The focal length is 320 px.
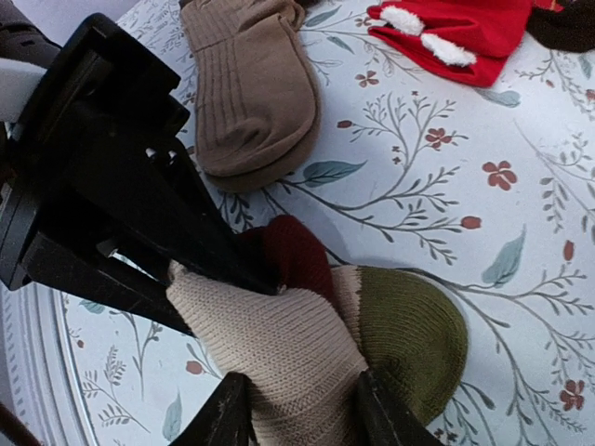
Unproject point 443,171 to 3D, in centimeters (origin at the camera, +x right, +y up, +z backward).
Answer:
(6.8, 2.3, -13.7)

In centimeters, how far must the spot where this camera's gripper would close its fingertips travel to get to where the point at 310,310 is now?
2.4

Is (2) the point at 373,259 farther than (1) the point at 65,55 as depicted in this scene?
Yes

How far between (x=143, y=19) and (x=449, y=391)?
1.680 feet

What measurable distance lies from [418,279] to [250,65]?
0.17 meters

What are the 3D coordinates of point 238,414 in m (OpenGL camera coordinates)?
(-0.017, -0.054, -0.076)

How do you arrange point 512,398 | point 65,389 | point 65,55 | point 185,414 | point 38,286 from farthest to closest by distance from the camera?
point 38,286, point 65,389, point 185,414, point 512,398, point 65,55

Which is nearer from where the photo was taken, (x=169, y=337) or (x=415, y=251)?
(x=415, y=251)

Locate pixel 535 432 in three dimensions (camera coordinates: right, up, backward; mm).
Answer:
(95, -85, -83)

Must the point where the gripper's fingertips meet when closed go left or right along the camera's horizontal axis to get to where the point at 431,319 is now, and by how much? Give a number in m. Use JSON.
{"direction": "right", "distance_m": 0.047}

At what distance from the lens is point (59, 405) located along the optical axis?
0.16 m

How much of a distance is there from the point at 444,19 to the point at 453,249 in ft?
0.39

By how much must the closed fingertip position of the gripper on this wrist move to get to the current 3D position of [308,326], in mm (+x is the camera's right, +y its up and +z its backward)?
(1, 19, -2)

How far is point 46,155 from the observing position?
69mm

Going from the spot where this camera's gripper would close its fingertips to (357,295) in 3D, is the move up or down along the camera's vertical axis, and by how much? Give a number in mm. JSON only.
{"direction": "up", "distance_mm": 25}

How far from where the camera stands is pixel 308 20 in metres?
0.21

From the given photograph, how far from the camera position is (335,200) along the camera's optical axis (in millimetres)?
150

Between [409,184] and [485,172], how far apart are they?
38 millimetres

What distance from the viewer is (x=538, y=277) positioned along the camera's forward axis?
0.11m

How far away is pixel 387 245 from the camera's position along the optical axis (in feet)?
0.44

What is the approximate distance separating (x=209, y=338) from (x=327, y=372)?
0.122 ft

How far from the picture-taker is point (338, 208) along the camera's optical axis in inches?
5.81

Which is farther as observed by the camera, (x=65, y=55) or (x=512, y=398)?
(x=512, y=398)

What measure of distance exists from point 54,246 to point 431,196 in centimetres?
14.7

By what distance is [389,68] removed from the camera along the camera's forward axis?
16.9 cm

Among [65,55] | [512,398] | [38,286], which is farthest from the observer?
[38,286]

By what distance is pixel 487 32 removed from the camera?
0.417 feet
